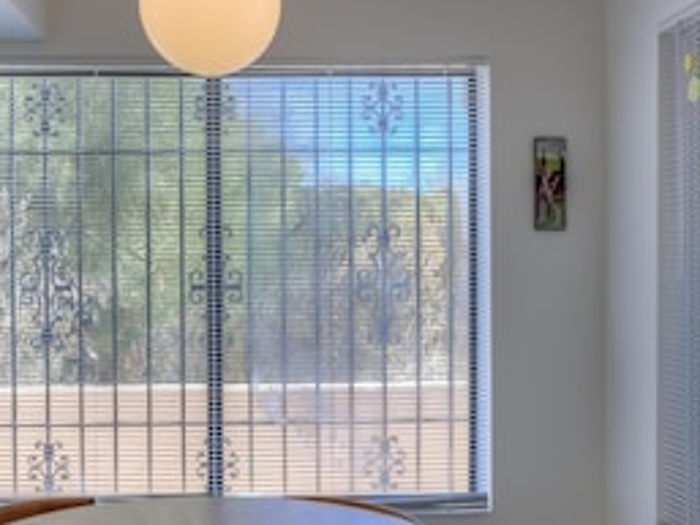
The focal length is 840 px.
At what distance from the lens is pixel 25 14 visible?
2.47 metres

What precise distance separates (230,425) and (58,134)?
3.68ft

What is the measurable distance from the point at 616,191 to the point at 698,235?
46 cm

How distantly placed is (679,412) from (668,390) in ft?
0.24

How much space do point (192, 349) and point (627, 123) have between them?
157cm

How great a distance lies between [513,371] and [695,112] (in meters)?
0.98

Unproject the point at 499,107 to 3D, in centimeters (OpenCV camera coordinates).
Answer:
(49, -51, 284)

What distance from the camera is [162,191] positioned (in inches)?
109

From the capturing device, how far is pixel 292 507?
221 centimetres

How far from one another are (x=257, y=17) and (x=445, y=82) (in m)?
1.29

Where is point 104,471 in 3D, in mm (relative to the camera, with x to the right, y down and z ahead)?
(-821, 701, 2739)

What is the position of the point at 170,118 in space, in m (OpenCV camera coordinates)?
(-0.60, -0.48, 2.79)

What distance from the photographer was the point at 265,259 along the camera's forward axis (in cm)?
280

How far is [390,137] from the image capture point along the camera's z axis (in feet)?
9.35

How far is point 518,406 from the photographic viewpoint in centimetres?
283

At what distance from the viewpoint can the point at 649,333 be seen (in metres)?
2.55

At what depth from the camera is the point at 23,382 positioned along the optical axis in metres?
2.71

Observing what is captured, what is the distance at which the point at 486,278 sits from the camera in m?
2.86
